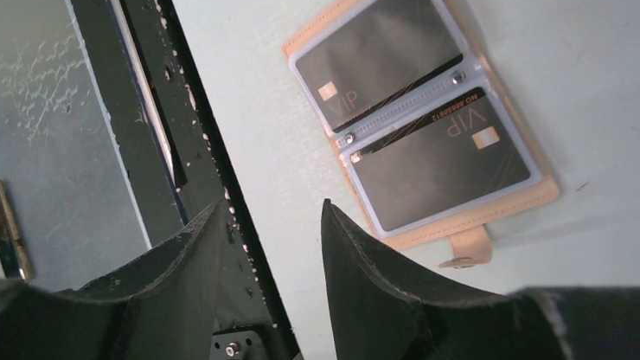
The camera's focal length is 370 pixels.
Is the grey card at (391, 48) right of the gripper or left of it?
Right
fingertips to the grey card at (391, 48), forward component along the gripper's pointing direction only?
0.104m
